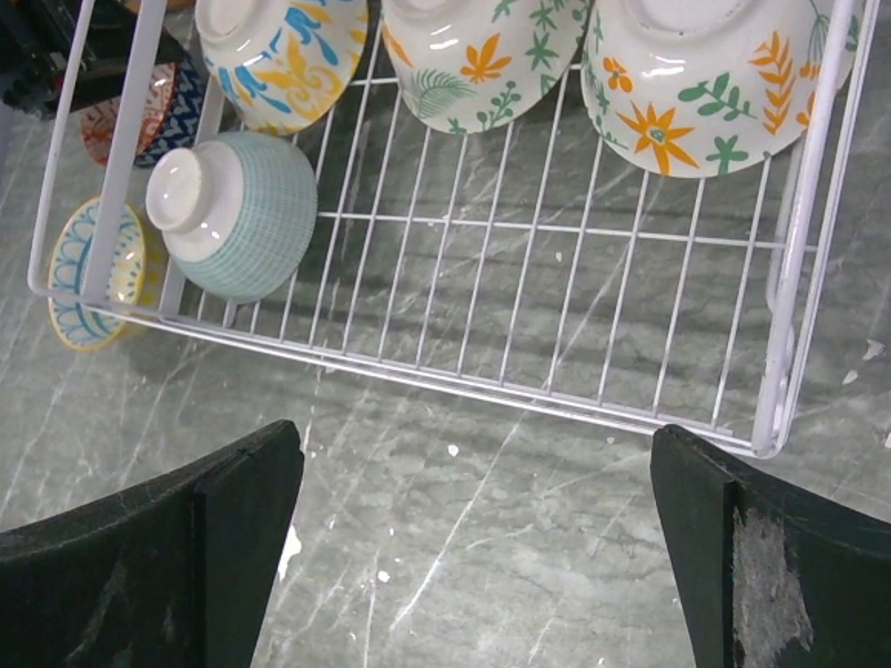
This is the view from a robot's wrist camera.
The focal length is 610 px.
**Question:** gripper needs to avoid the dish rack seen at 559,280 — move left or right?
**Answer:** left

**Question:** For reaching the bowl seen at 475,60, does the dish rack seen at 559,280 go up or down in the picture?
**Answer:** up

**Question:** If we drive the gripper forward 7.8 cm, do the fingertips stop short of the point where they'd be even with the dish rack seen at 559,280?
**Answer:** yes

